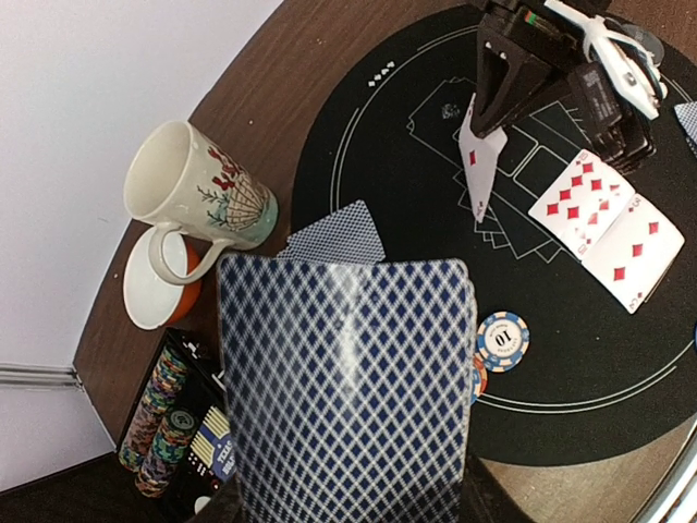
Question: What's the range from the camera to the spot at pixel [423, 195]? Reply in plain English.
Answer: About 31.8 centimetres.

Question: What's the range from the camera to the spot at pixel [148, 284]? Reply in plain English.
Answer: About 38.9 centimetres.

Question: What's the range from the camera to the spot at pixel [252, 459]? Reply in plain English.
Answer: About 6.8 centimetres.

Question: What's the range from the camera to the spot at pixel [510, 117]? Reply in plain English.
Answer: About 21.0 centimetres.

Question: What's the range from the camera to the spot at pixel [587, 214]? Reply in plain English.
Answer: About 25.6 centimetres.

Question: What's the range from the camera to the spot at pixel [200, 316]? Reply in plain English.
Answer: About 38.9 centimetres.

